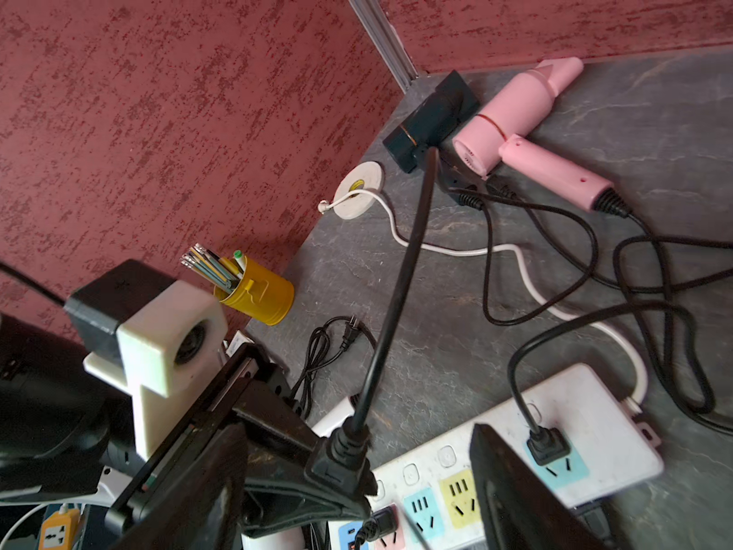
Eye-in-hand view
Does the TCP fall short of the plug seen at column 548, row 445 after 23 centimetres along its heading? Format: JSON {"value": false}
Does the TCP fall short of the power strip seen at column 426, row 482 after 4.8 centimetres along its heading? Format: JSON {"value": true}
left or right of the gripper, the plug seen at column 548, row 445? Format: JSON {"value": "right"}
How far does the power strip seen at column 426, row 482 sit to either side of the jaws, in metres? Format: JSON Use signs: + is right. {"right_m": 0.063}
